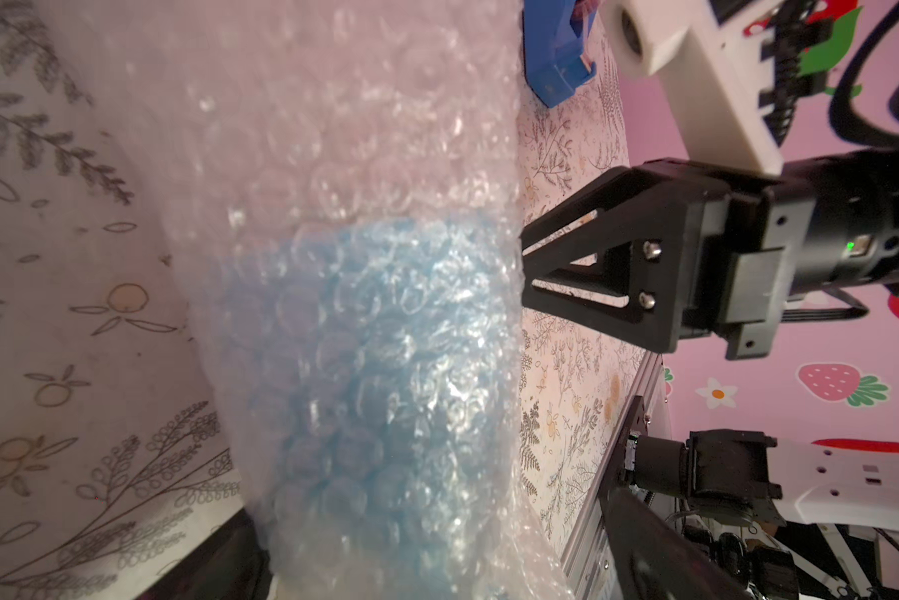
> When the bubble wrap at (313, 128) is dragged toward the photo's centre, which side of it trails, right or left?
left
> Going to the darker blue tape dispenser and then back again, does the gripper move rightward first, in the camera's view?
yes
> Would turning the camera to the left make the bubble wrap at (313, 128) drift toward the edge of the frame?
no
